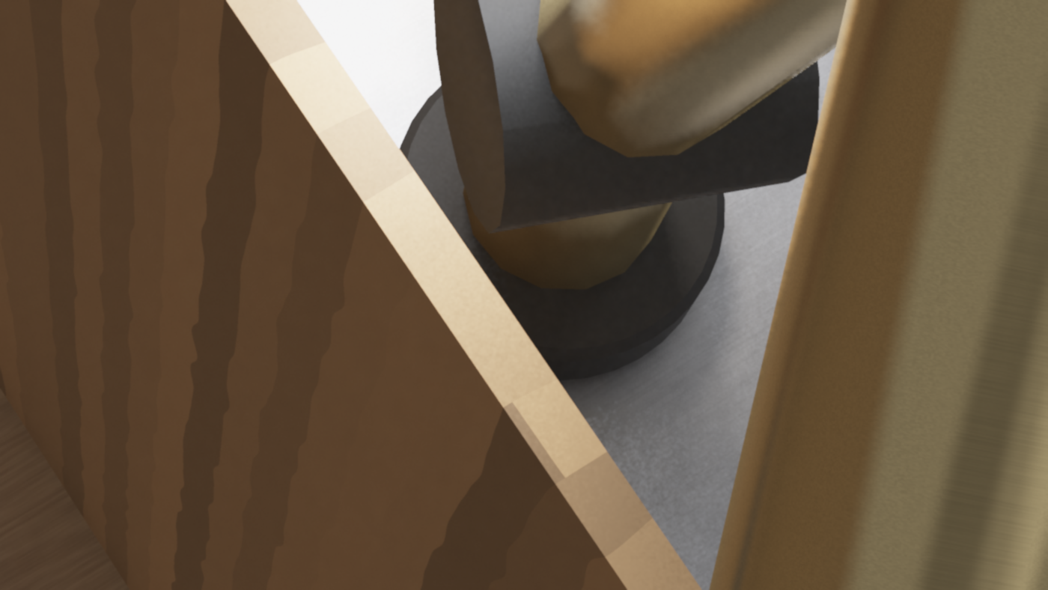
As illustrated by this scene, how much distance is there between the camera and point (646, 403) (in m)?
1.12

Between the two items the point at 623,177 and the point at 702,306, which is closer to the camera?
the point at 623,177

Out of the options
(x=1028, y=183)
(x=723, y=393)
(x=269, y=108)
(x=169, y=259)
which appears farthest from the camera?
(x=169, y=259)

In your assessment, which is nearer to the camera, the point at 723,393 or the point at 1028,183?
the point at 1028,183

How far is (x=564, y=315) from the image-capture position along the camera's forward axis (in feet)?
3.59

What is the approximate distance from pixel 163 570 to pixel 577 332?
2.471 feet

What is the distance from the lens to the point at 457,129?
39.36 inches

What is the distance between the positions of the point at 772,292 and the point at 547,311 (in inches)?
4.23

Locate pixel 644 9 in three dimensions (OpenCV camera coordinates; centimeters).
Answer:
(3.4, -8.1, 79.4)

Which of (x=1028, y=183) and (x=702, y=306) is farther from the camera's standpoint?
(x=702, y=306)

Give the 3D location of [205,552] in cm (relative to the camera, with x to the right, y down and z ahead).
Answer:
(-18.2, 14.7, 158.9)

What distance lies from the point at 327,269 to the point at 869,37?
495 mm

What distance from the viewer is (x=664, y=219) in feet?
3.65

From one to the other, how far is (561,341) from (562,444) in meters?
0.21

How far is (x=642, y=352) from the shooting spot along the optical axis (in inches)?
43.94

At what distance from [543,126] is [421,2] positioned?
0.25 meters

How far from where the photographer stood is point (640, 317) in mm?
1098

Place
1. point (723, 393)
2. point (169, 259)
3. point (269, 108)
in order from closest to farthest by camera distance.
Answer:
point (269, 108) → point (723, 393) → point (169, 259)

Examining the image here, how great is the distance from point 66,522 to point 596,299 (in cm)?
98.8

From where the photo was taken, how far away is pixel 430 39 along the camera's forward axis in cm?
116.0

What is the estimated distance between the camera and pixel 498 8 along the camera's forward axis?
924 millimetres

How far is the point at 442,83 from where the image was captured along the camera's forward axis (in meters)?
1.01

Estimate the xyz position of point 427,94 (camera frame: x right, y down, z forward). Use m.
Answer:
(-0.040, -0.083, 1.152)
